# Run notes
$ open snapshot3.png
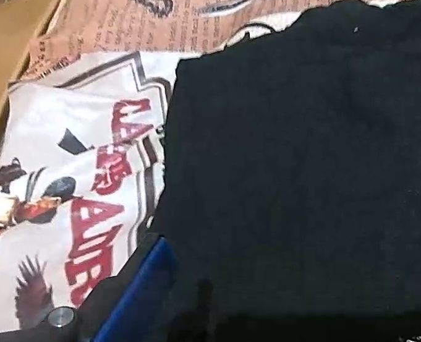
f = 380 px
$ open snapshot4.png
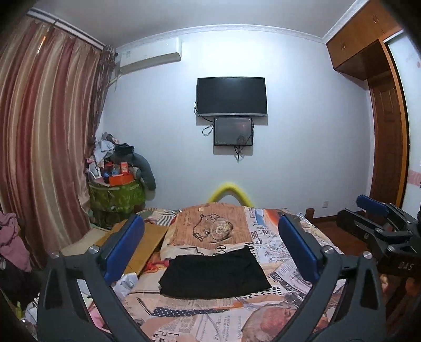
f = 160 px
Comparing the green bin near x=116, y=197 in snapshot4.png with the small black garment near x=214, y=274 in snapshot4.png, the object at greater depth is the green bin.
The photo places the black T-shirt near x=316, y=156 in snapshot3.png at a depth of 17 cm.
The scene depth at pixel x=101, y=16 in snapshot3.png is 37 cm.
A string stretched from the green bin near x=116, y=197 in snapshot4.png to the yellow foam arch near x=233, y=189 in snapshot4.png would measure 122 cm.
